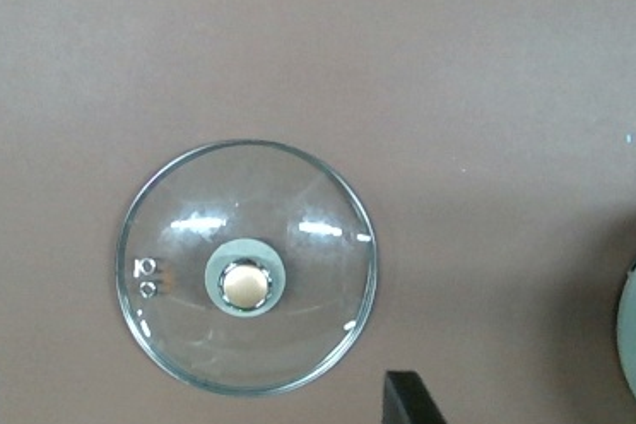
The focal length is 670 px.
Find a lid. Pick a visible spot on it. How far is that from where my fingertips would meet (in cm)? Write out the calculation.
Where the fingertips would meet: pixel (189, 406), depth ≈ 16.4 cm
Lid: pixel (247, 270), depth ≈ 56.0 cm
Forward = object depth − fingertip depth = 56.0 − 16.4 = 39.6 cm
Right of the fingertips ≈ 2.4 cm
Down from the fingertips ≈ 3.5 cm
Straight-line distance = √(forward² + right² + down²) = √(39.6² + 2.4² + 3.5²) = 39.8 cm
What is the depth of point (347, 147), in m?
0.611
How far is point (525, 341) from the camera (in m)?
0.620
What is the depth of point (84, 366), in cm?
62.2
